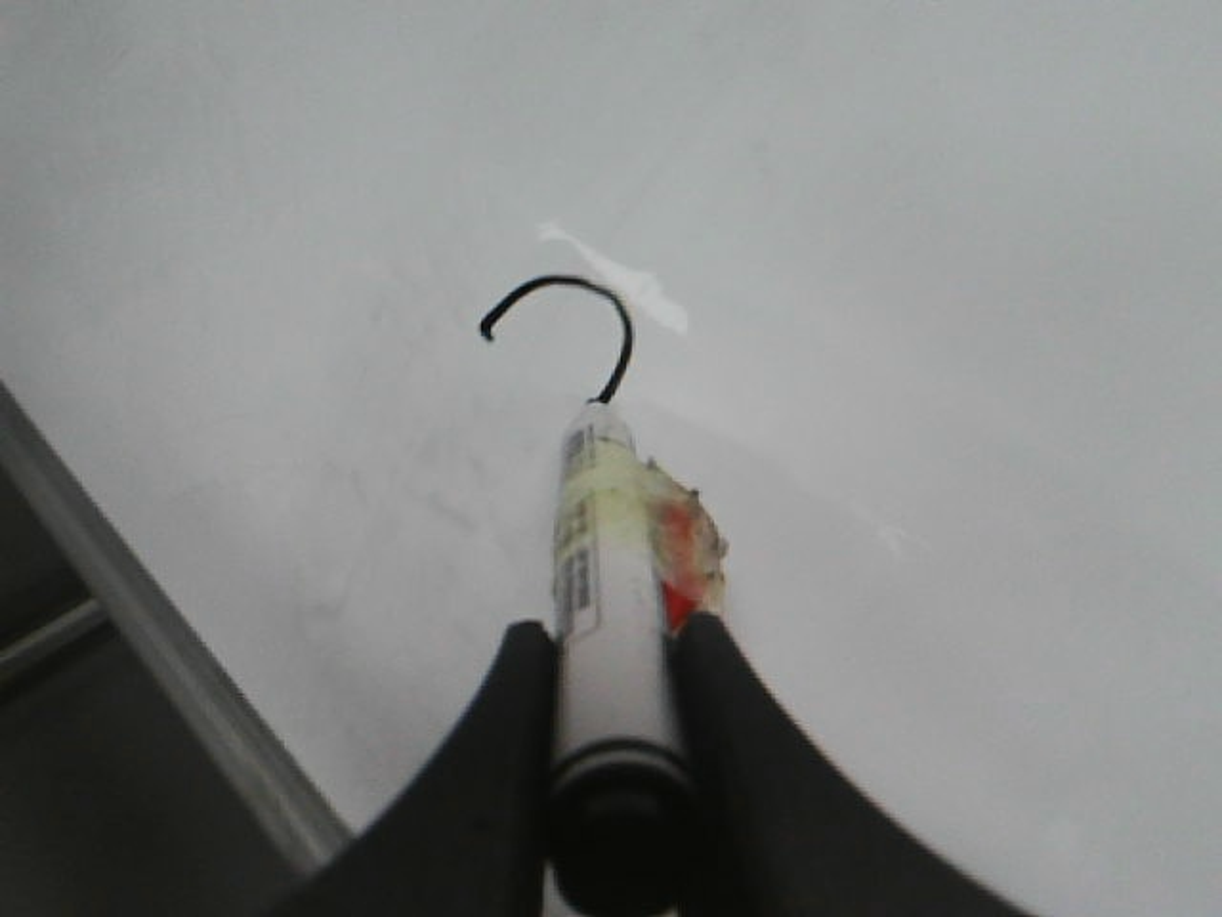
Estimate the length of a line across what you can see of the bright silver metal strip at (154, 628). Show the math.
Physical size ≈ 1.7 cm
Endpoints: (131, 647), (177, 612)
Apparent size = √((177 − 131)² + (647 − 612)²) = 58 px
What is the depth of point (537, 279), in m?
0.223
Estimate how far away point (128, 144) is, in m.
0.306
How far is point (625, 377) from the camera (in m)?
0.210
